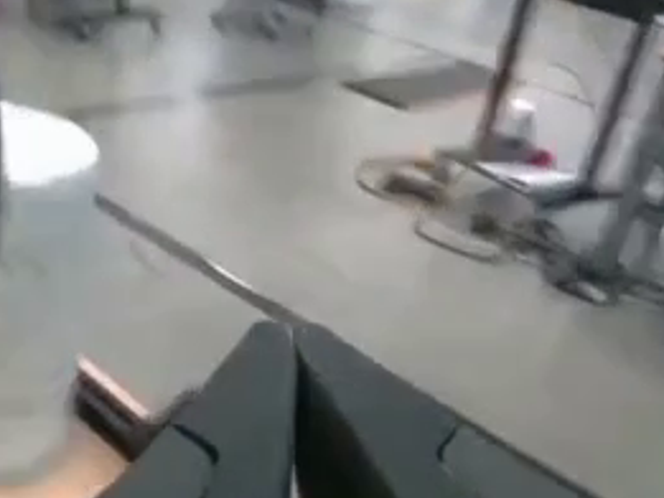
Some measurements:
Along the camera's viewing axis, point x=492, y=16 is 6.04 m out.
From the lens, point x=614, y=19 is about 3.55 m away.
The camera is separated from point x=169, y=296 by 2.42 m.
